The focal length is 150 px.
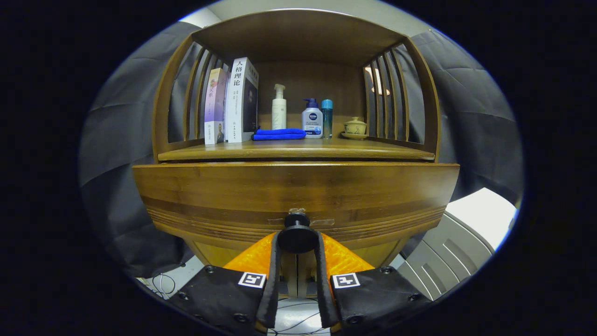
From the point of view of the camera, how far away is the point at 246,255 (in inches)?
3.84

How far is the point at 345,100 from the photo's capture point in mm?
512

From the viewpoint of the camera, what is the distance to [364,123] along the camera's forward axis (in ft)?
1.432

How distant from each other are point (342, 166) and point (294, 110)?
1.485ft

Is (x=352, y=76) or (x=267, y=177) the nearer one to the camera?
(x=267, y=177)

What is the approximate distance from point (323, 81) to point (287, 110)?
0.202 m

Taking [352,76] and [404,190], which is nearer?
[404,190]

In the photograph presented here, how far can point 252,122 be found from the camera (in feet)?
1.320

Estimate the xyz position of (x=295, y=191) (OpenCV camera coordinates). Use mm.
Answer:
(-7, 20, 156)

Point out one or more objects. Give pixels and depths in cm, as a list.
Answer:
- lidded cup [355,127]: 44.2 cm
- folded blue cloth [279,136]: 37.3 cm
- bench [298,150]: 20.1 cm

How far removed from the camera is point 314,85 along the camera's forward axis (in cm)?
48.7

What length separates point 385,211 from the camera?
0.172 meters

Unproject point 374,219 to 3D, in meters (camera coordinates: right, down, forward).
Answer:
(0.094, 0.067, 0.176)

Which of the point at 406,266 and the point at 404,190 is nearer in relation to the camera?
the point at 404,190

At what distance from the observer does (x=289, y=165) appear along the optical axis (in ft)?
0.481

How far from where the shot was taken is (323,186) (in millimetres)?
156

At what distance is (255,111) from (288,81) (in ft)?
0.658

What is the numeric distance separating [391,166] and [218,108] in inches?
15.60
